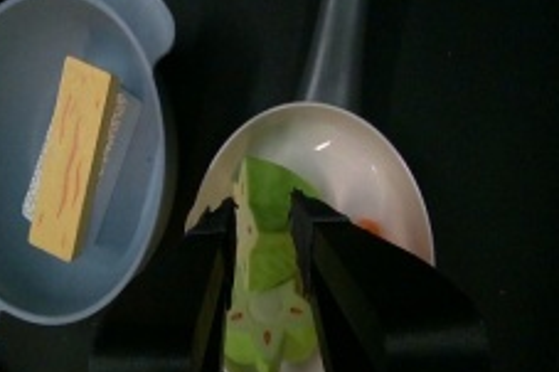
Query: How wide do my fingers need to spread to hold the yellow block in mm?
Result: 28 mm
Query: What depth does the camera see the yellow block at in mm?
Result: 181 mm
